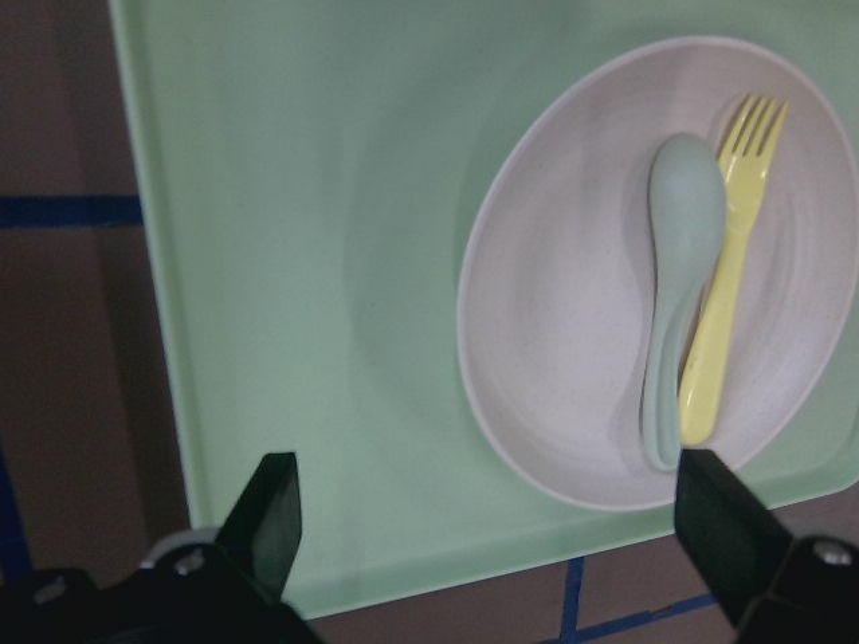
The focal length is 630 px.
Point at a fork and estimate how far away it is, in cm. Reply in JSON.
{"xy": [749, 144], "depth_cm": 27.3}
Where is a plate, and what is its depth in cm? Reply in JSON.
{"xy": [556, 281], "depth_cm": 27.2}
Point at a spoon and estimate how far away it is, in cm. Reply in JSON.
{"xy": [687, 187], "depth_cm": 26.6}
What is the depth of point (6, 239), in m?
0.20
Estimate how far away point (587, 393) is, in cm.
29.8
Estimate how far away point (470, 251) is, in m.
0.25
